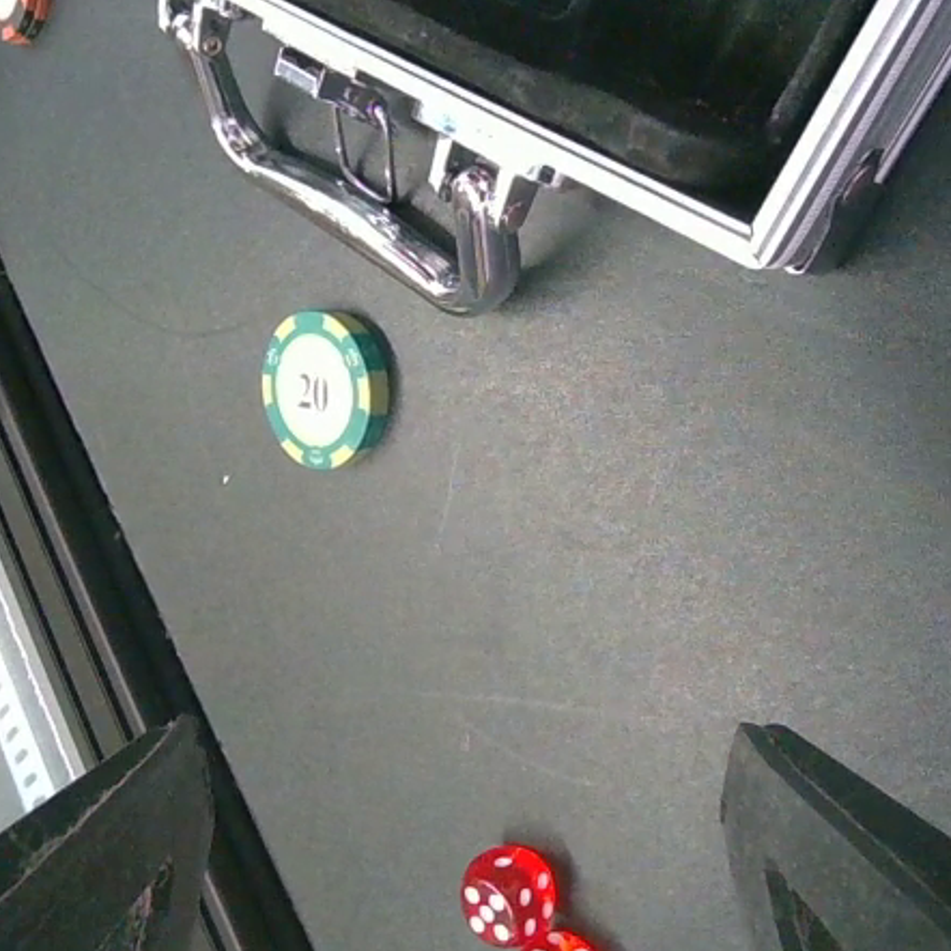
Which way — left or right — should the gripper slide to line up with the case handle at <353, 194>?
left
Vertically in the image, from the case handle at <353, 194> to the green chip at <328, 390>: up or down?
down
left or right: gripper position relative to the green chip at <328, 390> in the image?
right
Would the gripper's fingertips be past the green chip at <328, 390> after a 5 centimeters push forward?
nope
